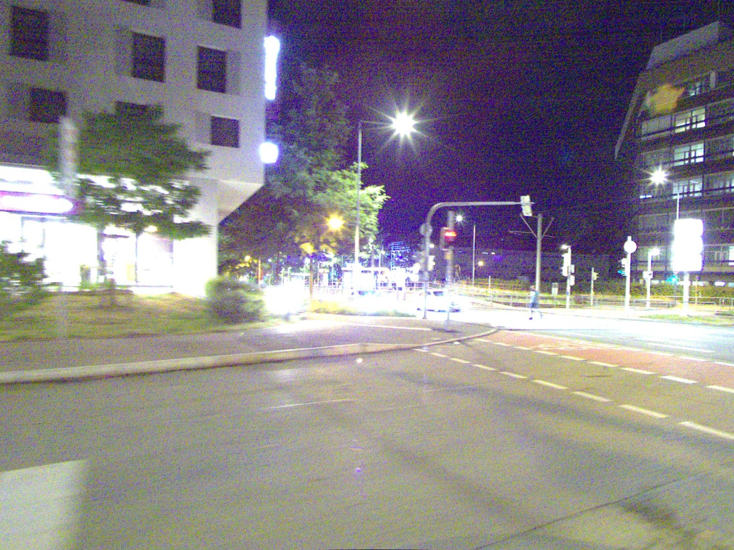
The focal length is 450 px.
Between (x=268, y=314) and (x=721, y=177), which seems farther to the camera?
(x=721, y=177)

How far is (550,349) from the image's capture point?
31.4 ft

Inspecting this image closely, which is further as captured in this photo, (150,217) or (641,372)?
(150,217)

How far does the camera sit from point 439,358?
8297mm

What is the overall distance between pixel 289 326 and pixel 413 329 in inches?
136

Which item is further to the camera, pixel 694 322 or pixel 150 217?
pixel 694 322

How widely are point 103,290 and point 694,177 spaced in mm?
61758

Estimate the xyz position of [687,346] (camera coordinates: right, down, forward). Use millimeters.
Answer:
(7618, 1631, 10514)

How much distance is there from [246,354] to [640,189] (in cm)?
6270

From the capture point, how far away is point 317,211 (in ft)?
95.1

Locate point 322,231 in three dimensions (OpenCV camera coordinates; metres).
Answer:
(-2.86, -2.74, 29.35)

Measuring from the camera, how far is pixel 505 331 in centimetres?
1299

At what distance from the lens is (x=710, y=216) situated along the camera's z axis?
163 ft

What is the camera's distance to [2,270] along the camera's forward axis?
9.84 metres

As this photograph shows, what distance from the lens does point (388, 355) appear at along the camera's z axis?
328 inches

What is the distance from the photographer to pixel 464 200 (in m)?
21.5

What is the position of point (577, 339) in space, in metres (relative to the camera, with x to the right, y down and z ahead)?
(5.34, 1.57, 11.27)

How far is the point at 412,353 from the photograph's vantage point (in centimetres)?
878

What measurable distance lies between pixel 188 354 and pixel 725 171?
203ft

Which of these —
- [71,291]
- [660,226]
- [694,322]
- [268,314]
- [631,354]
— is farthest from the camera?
[660,226]

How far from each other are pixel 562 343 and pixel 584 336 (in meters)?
2.02

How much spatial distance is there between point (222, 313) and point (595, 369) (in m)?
7.98

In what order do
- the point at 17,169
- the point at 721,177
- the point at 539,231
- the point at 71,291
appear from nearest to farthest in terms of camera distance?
the point at 71,291 < the point at 17,169 < the point at 539,231 < the point at 721,177
